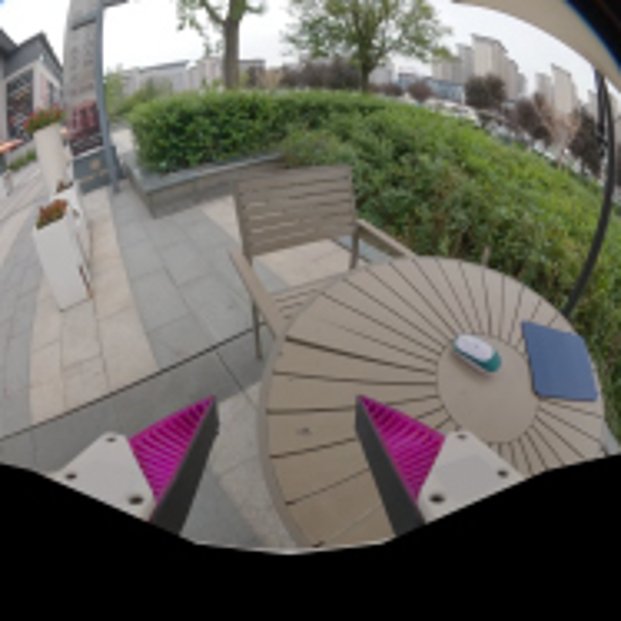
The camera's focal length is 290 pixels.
Query: Work out how far point (337, 157) is from the camera's viewpoint.
Result: 221.6 cm
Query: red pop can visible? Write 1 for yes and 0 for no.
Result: 0
Query: Is a small teal-grey mouse in the frame? Write 1 for yes and 0 for no.
Result: 1
Query: So how far away from us is the round slatted wooden table at (383, 370) in this picture?
Result: 46.4 cm
Query: The wooden chair or point (121, 180), which one's closer?
Result: the wooden chair
Query: Depth to the paved terrace at (51, 303), please.
Result: 155.1 cm
